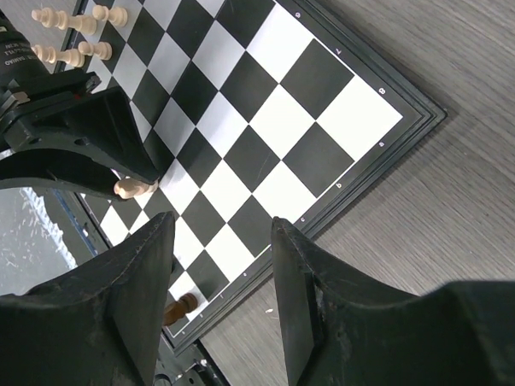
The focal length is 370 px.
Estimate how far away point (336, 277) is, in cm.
8.3
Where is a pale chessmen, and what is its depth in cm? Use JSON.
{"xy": [113, 14], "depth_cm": 31.7}
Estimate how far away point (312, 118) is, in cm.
23.1
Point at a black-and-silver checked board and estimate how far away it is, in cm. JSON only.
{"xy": [277, 119], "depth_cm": 24.7}
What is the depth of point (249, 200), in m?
0.271
